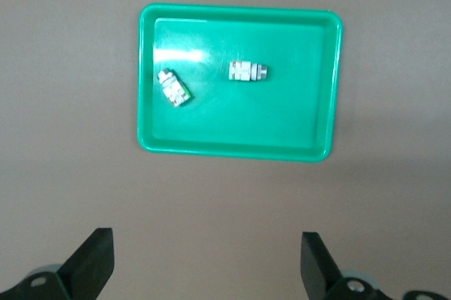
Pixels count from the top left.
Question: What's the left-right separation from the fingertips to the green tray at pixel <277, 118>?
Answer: 9.8 centimeters right

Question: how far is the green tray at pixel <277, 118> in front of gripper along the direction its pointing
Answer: roughly 41.1 centimeters

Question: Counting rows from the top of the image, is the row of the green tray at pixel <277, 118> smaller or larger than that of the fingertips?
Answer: smaller

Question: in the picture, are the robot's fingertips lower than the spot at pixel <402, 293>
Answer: no

